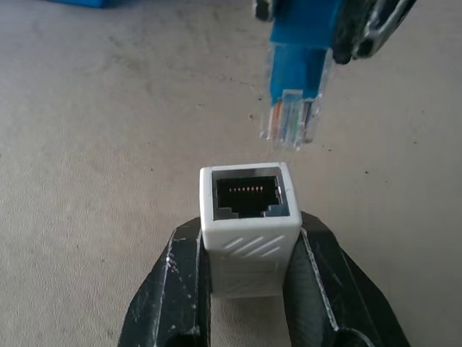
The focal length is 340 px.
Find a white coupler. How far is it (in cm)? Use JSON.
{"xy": [247, 231], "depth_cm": 6.9}
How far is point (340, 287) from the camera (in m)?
0.063
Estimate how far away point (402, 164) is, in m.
0.128
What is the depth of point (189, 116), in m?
0.138
